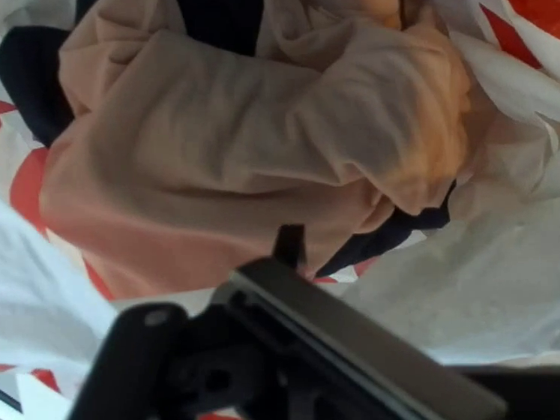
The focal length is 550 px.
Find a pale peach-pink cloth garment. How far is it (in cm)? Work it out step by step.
Position in the image: (223, 145)
Edge pixels: (48, 161), (466, 74)
Size in the image = √((466 - 48)² + (161 - 74)²) = 427 px
Physical size ≈ 19.2 cm
Depth = focal length × physical size / size in the image = 550 × 19.2 / 427 = 24.7 cm
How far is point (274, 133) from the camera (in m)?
0.245
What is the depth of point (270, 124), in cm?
24.8
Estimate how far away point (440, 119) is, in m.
0.256
